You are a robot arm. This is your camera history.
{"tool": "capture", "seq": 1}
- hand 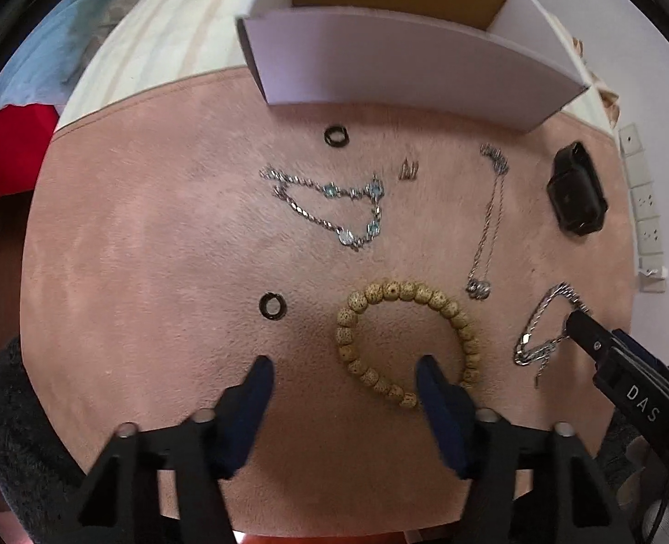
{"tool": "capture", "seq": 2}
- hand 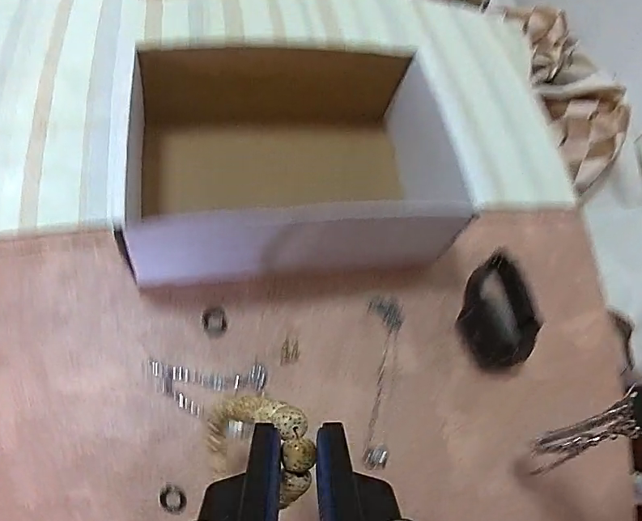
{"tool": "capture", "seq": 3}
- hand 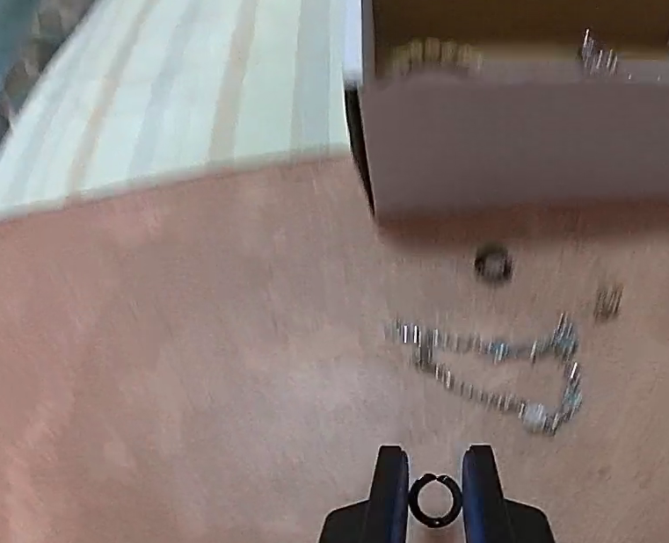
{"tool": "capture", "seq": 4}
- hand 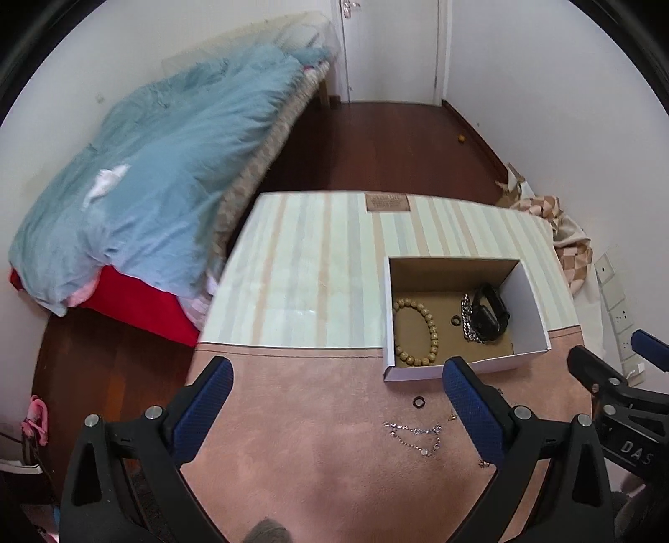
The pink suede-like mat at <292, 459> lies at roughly 22.4 centimeters from the camera.
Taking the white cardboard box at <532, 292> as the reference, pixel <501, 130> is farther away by 81.0 centimeters.
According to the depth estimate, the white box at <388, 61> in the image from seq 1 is 10.6 centimeters from the camera.
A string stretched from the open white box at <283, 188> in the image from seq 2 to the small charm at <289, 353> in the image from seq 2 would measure 10.5 centimeters.
